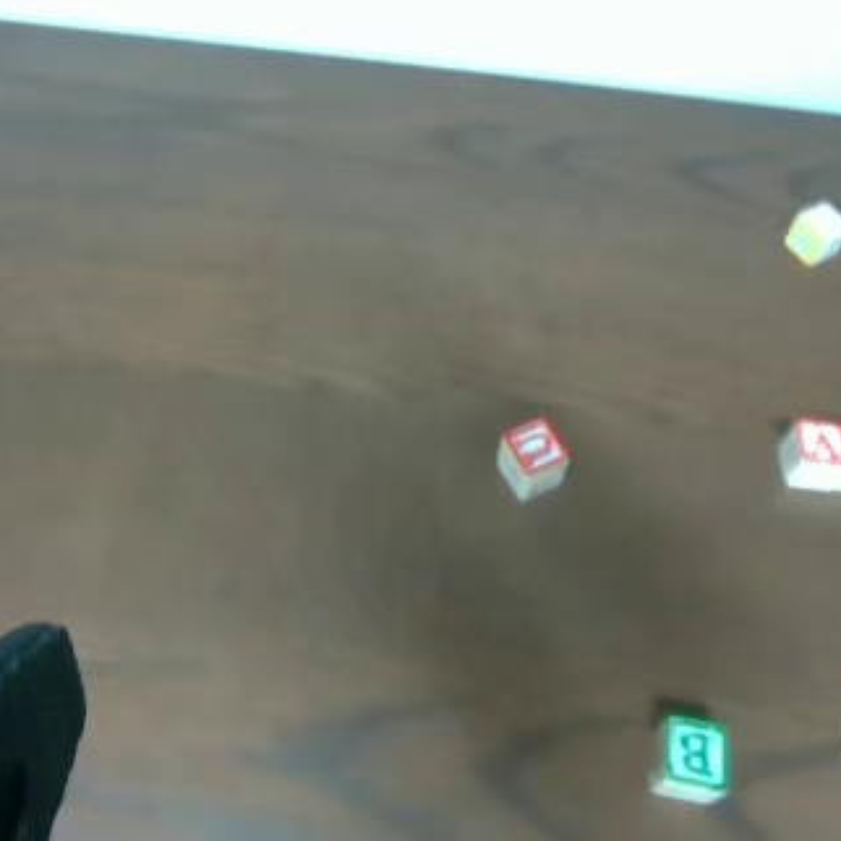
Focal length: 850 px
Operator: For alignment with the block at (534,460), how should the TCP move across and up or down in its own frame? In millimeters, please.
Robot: It's 42 mm to the right and 187 mm down.
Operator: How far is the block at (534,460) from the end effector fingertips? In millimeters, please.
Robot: It measures 394 mm.
